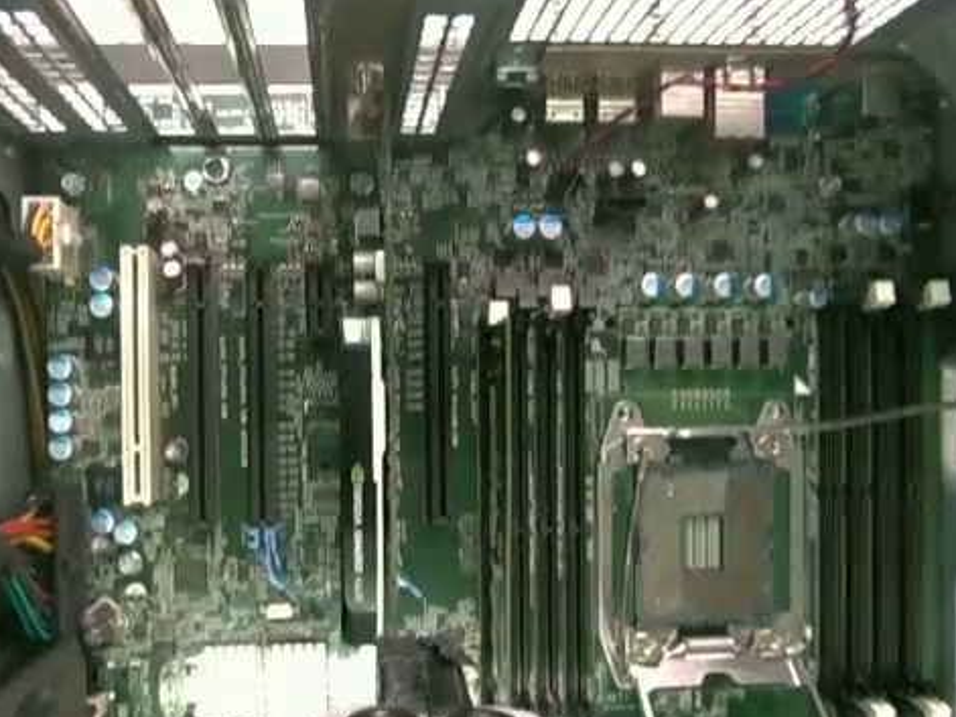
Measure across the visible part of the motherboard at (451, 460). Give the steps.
Physical span ≈ 31.7 cm
Endpoints: (53, 463), (936, 458)
Span in pixels = √((936 − 53)² + (463 − 458)²) = 883 px
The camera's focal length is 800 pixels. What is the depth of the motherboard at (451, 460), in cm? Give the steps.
Depth = focal length × physical span ÷ span in pixels = 800 × 31.7 ÷ 883 = 28.7 cm
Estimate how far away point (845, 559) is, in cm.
28.9
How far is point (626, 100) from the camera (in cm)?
27.0
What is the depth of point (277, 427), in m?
0.279
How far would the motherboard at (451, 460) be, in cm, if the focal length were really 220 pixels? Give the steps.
Depth = focal length × physical span ÷ span in pixels = 220 × 31.7 ÷ 883 = 7.9 cm
